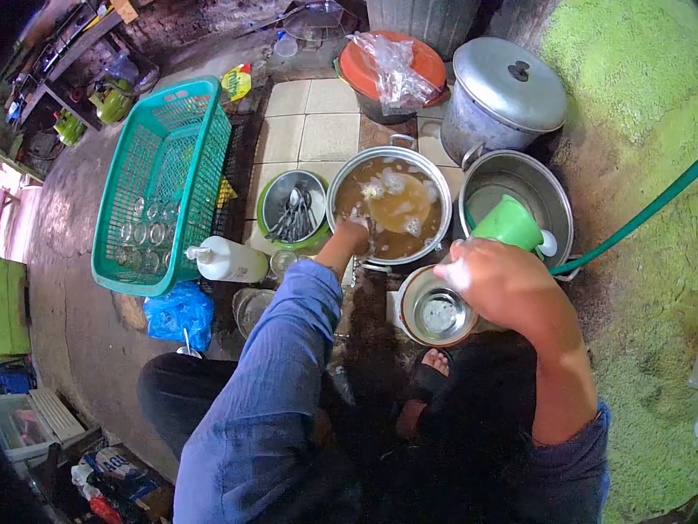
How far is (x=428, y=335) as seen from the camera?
63.2cm

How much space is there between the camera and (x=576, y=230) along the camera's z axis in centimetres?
52.1

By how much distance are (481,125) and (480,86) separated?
0.397 feet

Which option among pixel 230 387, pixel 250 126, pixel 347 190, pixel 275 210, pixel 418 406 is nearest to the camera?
pixel 230 387

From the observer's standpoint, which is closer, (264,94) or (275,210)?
(275,210)

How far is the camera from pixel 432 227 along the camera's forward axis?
0.626m

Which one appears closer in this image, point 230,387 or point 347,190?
point 230,387

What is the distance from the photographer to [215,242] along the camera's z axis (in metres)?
0.584

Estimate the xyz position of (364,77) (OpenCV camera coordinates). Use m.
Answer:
(0.031, -0.493, 0.600)

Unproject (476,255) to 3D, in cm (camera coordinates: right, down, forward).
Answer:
(11.8, -0.6, 23.0)

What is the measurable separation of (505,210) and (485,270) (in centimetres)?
34.7

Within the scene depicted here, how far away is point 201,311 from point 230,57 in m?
1.068

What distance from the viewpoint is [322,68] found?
845 mm

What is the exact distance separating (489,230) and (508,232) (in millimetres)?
42

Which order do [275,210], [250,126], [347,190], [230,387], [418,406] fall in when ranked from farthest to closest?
[250,126]
[275,210]
[347,190]
[418,406]
[230,387]

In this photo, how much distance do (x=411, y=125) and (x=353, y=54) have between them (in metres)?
0.332

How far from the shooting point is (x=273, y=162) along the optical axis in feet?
2.791

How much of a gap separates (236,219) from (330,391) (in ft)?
1.875

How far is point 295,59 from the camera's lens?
0.839 metres

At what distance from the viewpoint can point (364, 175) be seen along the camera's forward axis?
65.3cm

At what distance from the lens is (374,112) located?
780mm

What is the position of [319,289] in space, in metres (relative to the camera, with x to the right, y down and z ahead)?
(-0.043, 0.039, 0.387)
